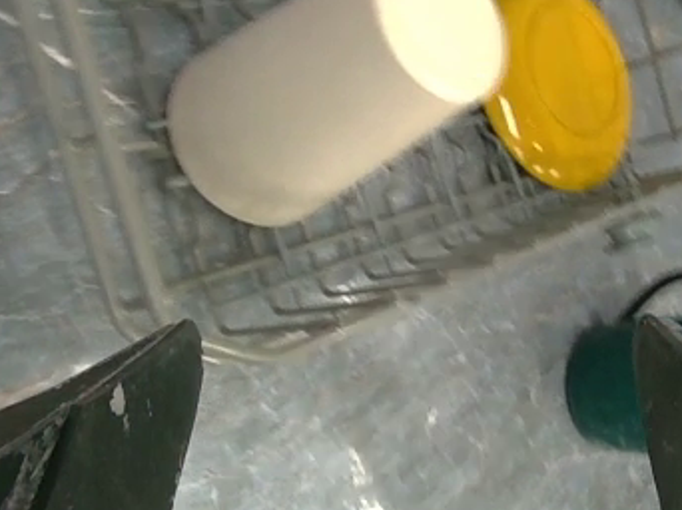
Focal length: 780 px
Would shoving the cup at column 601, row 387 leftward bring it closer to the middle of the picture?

yes

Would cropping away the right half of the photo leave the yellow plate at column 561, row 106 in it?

no

